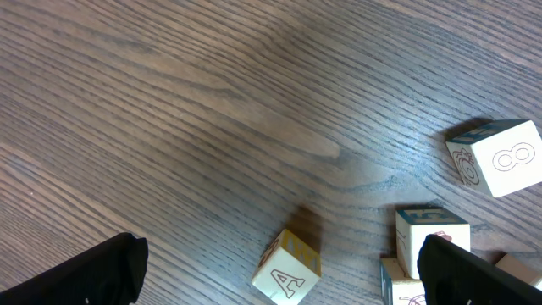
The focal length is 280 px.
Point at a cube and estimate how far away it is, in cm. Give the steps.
Position in the image: (497, 159)
Edges: (486, 124), (514, 191)
Size in the image = sqrt((514 - 486)^2 + (191 - 124)^2) = 73 px
Actual size: about 3.9 cm
Distance = focal length * actual size / size in the image = 280 * 3.9 / 73 = 15.0 cm
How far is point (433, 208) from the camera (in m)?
0.172
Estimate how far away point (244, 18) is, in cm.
18.2
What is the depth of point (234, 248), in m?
0.196
